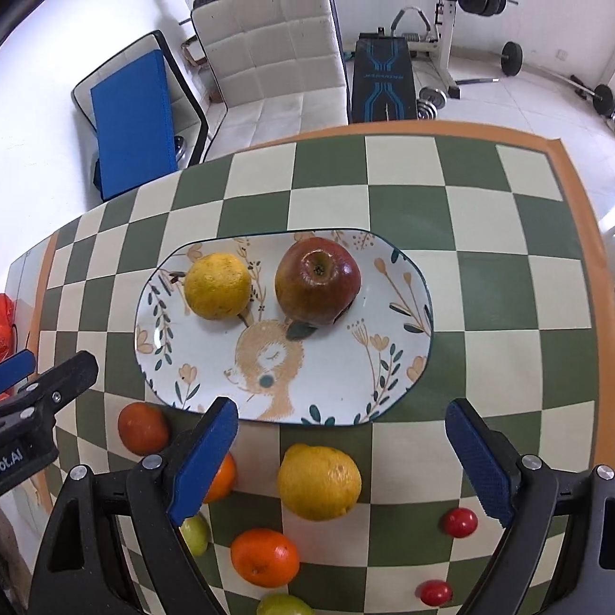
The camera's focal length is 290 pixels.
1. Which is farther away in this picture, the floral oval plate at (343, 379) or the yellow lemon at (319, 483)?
the floral oval plate
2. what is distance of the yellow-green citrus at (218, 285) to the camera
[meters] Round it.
about 0.20 meters
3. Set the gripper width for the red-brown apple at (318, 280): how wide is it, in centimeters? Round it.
about 6 centimeters
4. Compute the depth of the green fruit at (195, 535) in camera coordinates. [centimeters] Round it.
about 19 centimeters
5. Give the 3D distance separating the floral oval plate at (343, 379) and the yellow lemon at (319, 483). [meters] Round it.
about 0.08 meters
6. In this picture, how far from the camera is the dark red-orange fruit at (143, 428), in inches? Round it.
about 8 inches
